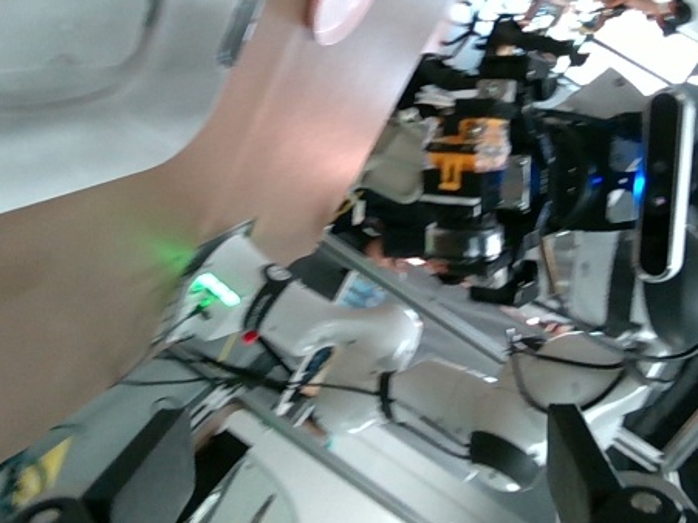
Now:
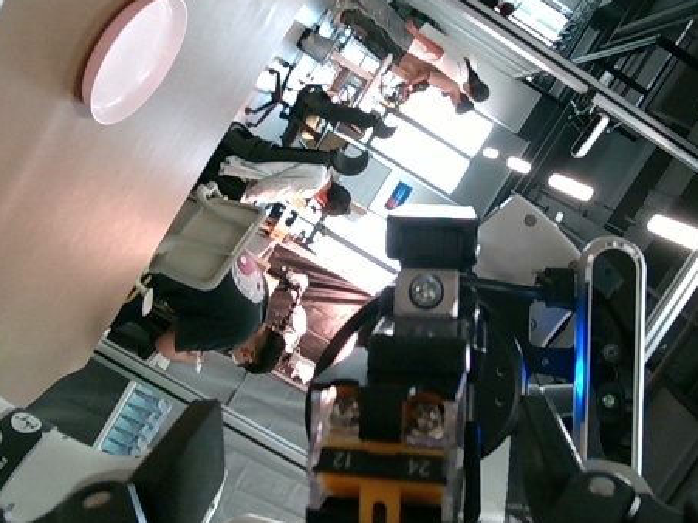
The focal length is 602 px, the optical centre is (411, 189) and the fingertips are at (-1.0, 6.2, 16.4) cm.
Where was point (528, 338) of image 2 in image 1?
[609, 163]
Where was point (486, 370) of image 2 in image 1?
[559, 168]
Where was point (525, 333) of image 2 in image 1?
[605, 158]
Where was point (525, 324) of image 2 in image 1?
[606, 152]
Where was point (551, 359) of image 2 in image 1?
[628, 179]
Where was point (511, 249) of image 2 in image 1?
[602, 103]
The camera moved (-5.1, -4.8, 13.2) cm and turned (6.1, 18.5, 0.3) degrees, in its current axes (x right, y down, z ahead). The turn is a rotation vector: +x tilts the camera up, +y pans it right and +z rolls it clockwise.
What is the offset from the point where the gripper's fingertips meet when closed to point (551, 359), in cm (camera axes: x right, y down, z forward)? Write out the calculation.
Match in image 1: (628, 179)
Lens distortion: small
Without the rotation = (628, 179) rotated by (-6.1, -18.5, -0.3) degrees = (425, 242)
Parallax in x = 425 - 551 = -126 px
Pixels from centre = 425 - 411 = 14 px
Depth = (focal length × move right - pixels from centre × move ahead) / parallax = (602 × (-5.1) - 14 × 13.2) / (-126) = (-3070.2 - 184.8) / (-126) = -3255 / (-126) = 25.8 cm
Right of the camera = (x - centre x) × depth / focal length = (551 - 411) × 25.8 / 602 = 6.0 cm
Down from the camera = (y - centre y) × depth / focal length = (359 - 189) × 25.8 / 602 = 7.3 cm
From the fingertips = (right, down, depth) - fingertips = (6.0, 7.3, 25.8) - (-1.0, 6.2, 16.4) = (7.0, 1.1, 9.4) cm
Would the fingertips close on that exact spot? no
